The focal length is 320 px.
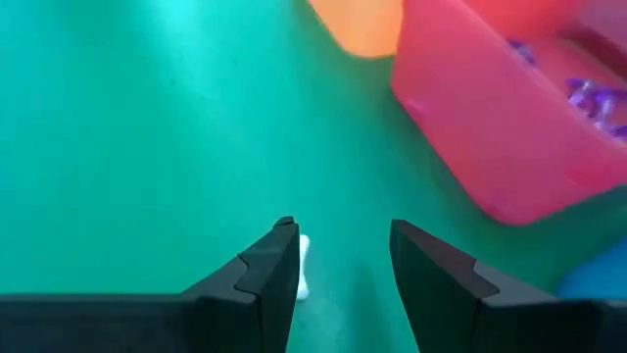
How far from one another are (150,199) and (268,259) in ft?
0.31

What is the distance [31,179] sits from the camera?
141 millimetres

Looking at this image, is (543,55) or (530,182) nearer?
(530,182)

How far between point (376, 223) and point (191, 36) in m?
0.17

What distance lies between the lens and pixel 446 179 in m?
0.16

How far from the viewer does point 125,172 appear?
0.15m

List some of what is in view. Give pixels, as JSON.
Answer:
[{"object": "single white stick", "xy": [302, 286]}]

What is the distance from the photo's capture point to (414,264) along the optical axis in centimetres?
8.3

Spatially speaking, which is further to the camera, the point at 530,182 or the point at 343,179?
the point at 343,179

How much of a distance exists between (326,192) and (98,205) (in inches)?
4.05

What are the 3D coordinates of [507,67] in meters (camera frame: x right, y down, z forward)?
(0.066, -0.038, 0.108)

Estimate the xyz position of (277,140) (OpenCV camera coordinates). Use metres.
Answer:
(-0.020, -0.020, 0.168)

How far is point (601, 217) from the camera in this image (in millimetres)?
159

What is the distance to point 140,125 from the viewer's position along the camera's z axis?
0.16 metres

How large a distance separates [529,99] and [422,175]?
67mm

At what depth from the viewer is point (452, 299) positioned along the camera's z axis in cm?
6.4

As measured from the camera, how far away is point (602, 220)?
0.16m

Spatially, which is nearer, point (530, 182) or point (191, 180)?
point (530, 182)
